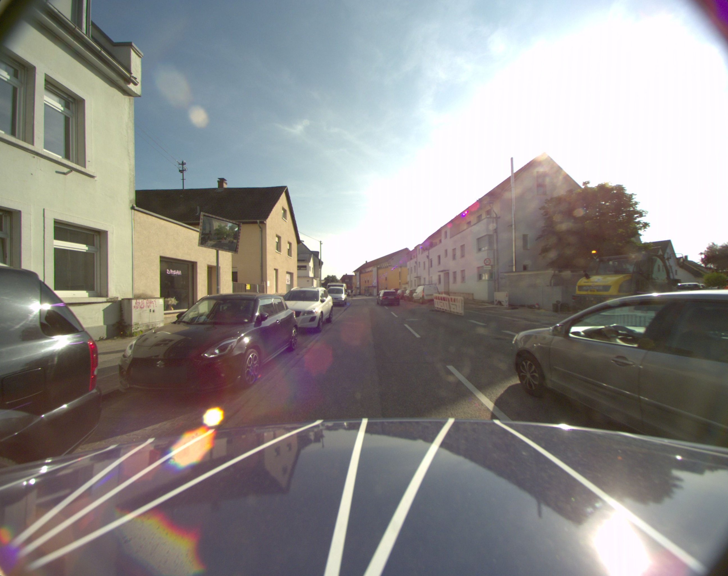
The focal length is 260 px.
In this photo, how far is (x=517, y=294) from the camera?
1826 cm

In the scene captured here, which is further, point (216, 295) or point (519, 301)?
point (519, 301)

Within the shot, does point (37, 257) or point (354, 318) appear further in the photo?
point (354, 318)

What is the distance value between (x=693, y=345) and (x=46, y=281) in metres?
10.4

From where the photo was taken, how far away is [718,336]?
1804 mm

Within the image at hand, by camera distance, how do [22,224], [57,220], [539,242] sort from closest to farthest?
1. [22,224]
2. [57,220]
3. [539,242]

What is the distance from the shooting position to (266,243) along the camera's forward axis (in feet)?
58.5

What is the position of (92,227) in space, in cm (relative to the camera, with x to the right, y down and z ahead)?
(-717, -167, 672)

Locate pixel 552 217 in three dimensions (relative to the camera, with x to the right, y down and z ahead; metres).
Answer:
(16.77, -6.50, 22.86)

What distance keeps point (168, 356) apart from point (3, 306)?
2.18m

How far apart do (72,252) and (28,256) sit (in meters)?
1.05

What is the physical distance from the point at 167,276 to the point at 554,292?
19.9m

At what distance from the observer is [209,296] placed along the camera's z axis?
1295 centimetres

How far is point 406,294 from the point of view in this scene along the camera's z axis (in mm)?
30881

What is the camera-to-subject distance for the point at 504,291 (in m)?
20.0

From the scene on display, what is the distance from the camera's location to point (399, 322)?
12.9 m

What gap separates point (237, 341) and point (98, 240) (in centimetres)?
646

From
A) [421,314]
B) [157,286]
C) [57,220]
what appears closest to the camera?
[57,220]

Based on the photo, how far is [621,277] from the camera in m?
9.33

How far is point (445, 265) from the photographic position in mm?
33557

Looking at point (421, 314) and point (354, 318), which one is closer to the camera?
point (354, 318)

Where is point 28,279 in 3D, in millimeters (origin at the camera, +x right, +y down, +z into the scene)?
(-7198, -238, 5464)

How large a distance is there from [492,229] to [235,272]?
21.4m
